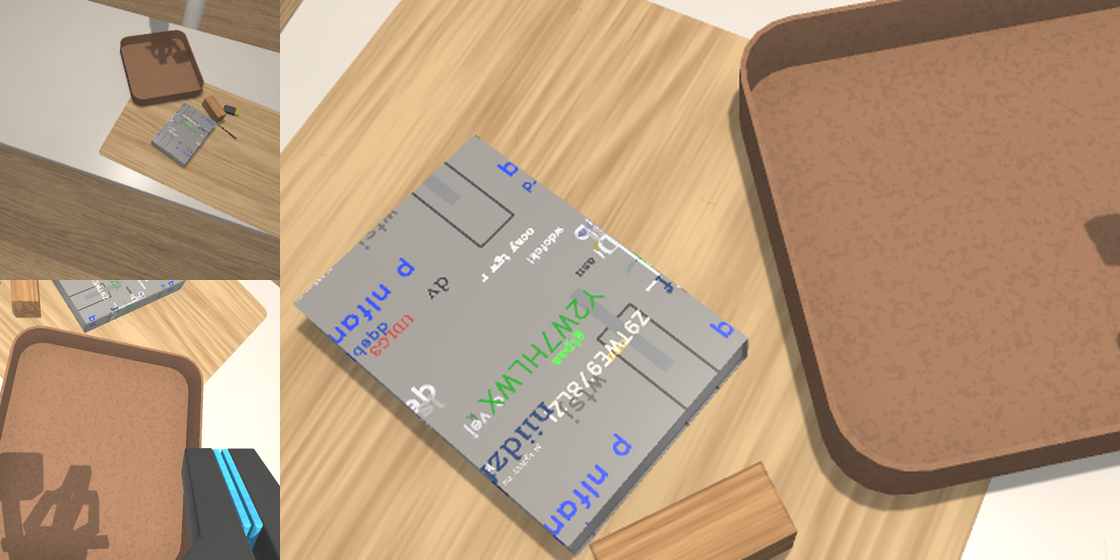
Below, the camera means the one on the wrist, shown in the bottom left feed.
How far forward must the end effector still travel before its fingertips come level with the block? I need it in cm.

It's 33.1 centimeters.

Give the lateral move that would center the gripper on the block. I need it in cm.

Just about 16.4 centimeters to the left.

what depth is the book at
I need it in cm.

Close to 41.8 centimeters.

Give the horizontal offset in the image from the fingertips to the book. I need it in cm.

It's 5.2 centimeters to the left.

